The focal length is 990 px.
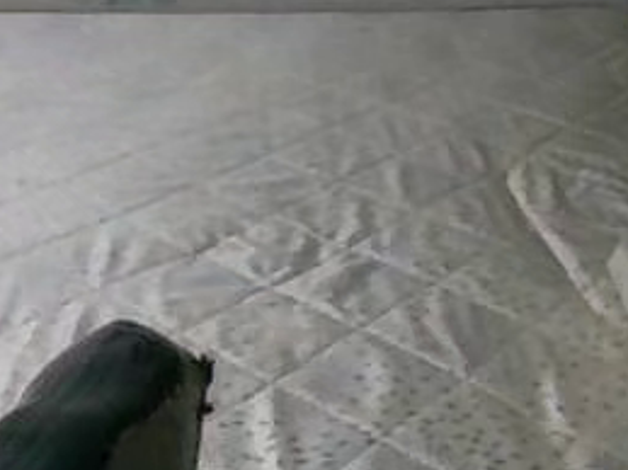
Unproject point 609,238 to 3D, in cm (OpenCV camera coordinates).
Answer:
(28.0, 0.3, 91.1)

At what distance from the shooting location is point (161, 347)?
95mm

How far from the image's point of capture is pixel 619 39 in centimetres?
134.8

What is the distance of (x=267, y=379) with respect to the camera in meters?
0.73

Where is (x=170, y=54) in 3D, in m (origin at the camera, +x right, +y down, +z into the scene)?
(-0.178, -0.228, 1.318)

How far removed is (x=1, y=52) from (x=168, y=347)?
4.277ft

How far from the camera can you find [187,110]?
1163mm

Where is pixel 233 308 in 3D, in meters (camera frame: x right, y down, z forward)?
(-0.063, 0.061, 0.810)

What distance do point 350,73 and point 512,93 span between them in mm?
205

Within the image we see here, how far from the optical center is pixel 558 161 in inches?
41.09

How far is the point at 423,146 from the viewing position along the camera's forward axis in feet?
3.54

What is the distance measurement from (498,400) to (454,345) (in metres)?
0.07

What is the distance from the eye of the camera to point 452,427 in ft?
2.24

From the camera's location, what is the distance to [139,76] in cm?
125.1

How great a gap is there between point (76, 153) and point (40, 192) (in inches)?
3.46

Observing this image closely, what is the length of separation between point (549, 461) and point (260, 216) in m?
0.40

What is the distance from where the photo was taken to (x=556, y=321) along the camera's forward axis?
2.613 ft
